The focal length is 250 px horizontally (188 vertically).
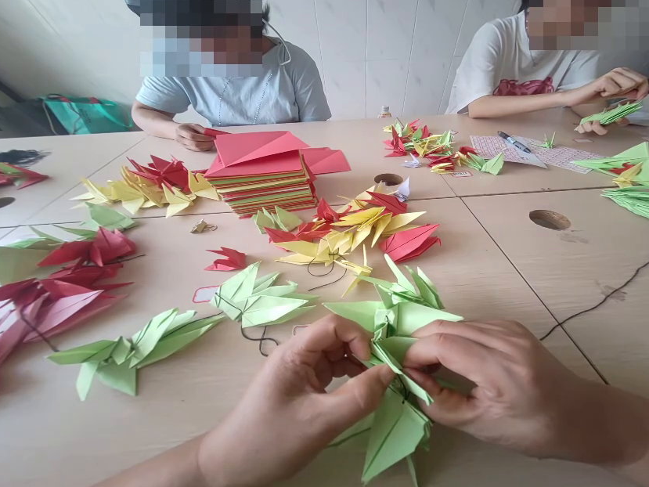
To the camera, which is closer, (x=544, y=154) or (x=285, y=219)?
(x=285, y=219)

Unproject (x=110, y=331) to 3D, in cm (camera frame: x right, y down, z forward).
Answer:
(-21.7, 11.8, 28.8)

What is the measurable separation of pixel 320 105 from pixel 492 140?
0.52m

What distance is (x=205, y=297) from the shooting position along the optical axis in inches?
12.01

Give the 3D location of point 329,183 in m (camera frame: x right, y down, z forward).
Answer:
(0.011, -0.151, 0.458)

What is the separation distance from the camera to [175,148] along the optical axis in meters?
0.75

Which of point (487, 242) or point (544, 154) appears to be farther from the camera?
point (544, 154)

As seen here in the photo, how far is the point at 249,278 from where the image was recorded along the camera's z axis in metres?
0.27

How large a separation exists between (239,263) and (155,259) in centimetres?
13.3

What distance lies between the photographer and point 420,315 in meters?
0.18

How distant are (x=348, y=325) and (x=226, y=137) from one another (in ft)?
1.40

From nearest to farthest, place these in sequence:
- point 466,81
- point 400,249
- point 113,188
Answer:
1. point 400,249
2. point 113,188
3. point 466,81

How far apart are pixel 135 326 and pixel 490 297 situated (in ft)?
1.24

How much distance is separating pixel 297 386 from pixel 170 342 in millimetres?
167

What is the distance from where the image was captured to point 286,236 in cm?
33.6

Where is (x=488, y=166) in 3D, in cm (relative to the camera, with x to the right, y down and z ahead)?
(30.8, -19.0, 41.9)

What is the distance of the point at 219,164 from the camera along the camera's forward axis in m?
0.35

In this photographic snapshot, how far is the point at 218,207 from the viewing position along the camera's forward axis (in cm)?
45.1

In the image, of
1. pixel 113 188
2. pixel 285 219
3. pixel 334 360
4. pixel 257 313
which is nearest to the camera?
pixel 334 360

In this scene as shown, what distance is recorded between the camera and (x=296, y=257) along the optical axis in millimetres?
304

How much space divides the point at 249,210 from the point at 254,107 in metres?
0.54

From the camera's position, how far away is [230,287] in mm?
280

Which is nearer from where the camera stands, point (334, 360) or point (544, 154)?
point (334, 360)
